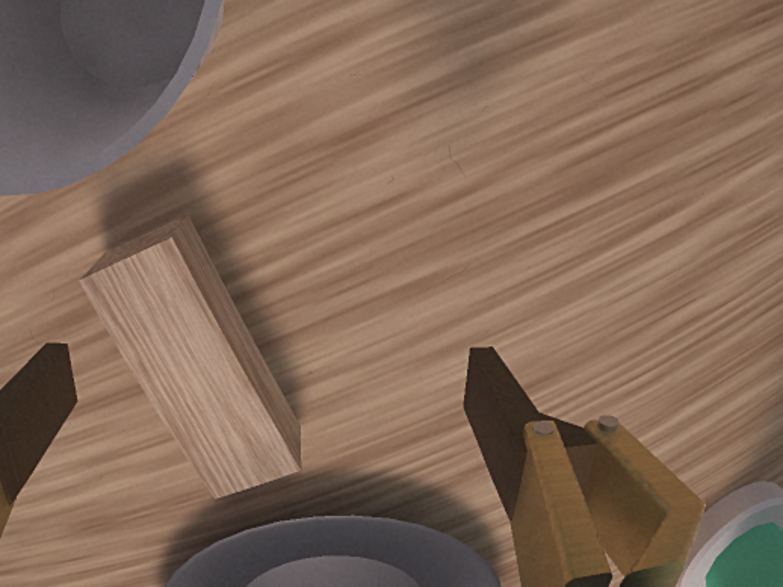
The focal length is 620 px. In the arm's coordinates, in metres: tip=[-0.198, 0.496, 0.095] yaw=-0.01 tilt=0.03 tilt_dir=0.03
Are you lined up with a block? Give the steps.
Block: pixel (195, 357)
Going straight down, the gripper lands at: (274, 282)
Gap right in the image ~ -0.026 m
Gap up in the image ~ -0.016 m
Image right, in the arm's axes = (cos(yaw), sin(yaw)) = (cos(-0.01), sin(-0.01)) = (1.000, -0.010)
Image up, in the arm's axes = (-sin(yaw), cos(yaw)) = (0.010, 1.000)
Move = gap right * image right + gap up * image up = -0.026 * (1.000, -0.010) + (-0.016) * (0.010, 1.000) = (-0.026, -0.016) m
New position = tip + move = (-0.198, 0.496) + (-0.026, -0.016) = (-0.224, 0.480) m
Length of the move = sqrt((-0.026)**2 + (-0.016)**2) = 0.031 m
Lined up (within 0.02 m)? 0.031 >= 0.02, so no
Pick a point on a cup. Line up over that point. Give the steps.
Cup: pixel (27, 11)
Going straight down, the gripper lands at: (274, 282)
Gap right in the image ~ -0.078 m
Gap up in the image ~ 0.102 m
Image right, in the arm's axes = (cos(yaw), sin(yaw)) = (cos(-0.01), sin(-0.01)) = (1.000, -0.010)
Image up, in the arm's axes = (-sin(yaw), cos(yaw)) = (0.010, 1.000)
Move = gap right * image right + gap up * image up = -0.078 * (1.000, -0.010) + 0.102 * (0.010, 1.000) = (-0.077, 0.103) m
New position = tip + move = (-0.198, 0.496) + (-0.077, 0.103) = (-0.275, 0.599) m
Length of the move = sqrt((-0.077)**2 + 0.103**2) = 0.129 m
Lined up to begin with (within 0.02 m)? 0.129 >= 0.02, so no
